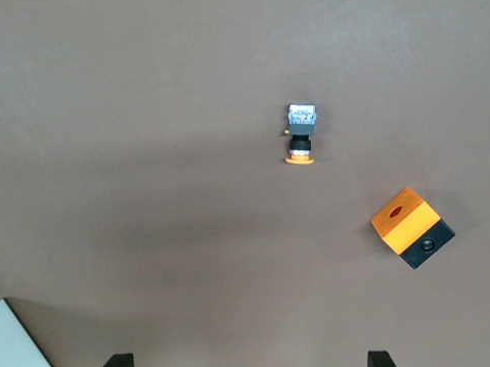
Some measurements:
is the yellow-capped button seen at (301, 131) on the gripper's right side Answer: yep
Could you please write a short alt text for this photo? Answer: Two small objects with orange and black parts lie on a plain grey-brown surface.
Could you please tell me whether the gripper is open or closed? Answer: It's open.
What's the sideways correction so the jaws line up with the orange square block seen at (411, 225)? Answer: right: 18 cm
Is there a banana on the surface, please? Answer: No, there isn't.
